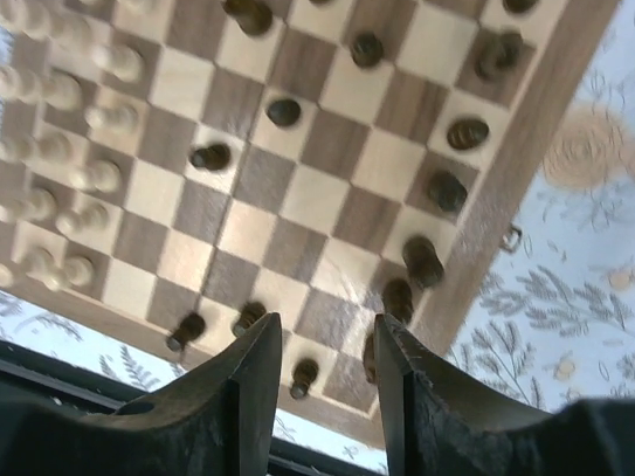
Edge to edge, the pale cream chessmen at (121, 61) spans 0.025 metres.
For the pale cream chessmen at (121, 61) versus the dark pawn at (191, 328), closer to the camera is the pale cream chessmen.
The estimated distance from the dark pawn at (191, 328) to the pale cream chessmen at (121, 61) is 0.144 metres.
